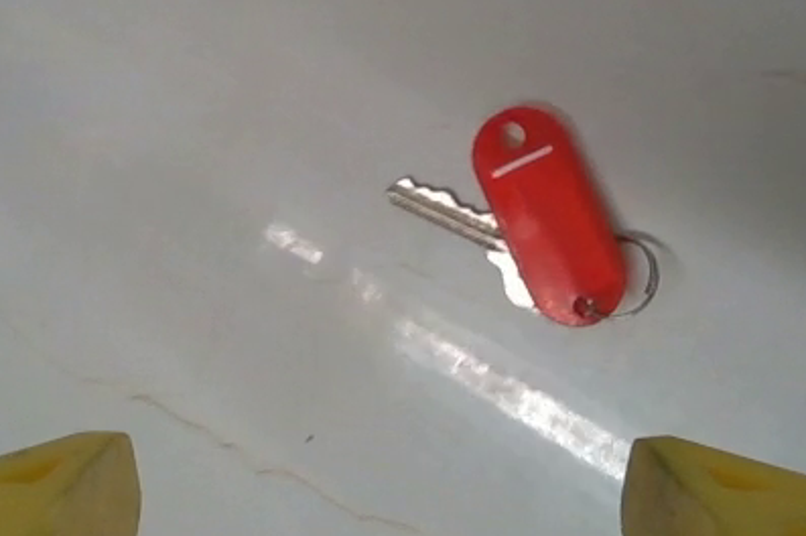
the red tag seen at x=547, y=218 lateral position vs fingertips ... Right: 35 millimetres
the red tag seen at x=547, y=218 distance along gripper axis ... 79 millimetres
